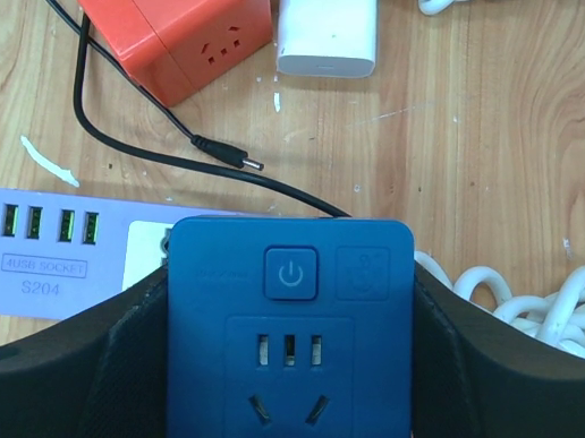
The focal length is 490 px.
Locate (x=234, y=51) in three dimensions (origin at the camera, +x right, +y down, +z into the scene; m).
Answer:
(-0.024, -0.071, 0.204)

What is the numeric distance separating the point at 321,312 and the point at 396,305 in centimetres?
1.8

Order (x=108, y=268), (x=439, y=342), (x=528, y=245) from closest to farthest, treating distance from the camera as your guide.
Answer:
(x=439, y=342), (x=108, y=268), (x=528, y=245)

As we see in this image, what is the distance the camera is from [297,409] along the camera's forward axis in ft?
0.379

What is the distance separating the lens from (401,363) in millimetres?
114

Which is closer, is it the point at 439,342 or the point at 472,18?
the point at 439,342

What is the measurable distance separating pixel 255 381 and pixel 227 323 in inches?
0.60

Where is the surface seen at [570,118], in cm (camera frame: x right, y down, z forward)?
(13.3, -4.8, 22.4)

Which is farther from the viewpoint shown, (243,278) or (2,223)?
(2,223)

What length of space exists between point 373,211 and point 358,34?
0.078 metres

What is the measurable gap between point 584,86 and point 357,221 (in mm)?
178

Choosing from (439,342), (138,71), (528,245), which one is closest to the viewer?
(439,342)

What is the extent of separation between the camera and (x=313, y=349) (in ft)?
0.381

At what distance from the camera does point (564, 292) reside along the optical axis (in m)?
0.185

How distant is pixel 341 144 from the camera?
224 millimetres

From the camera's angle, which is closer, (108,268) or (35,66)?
(108,268)

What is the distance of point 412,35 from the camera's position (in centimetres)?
22.4

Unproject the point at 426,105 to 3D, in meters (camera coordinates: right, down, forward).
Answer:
(0.063, -0.053, 0.224)

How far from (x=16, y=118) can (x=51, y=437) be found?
0.636ft

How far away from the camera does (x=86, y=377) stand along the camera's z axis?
3.16 inches

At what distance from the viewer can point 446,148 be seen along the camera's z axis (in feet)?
0.734

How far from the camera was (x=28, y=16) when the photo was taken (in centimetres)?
22.4

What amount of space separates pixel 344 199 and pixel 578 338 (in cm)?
11.0
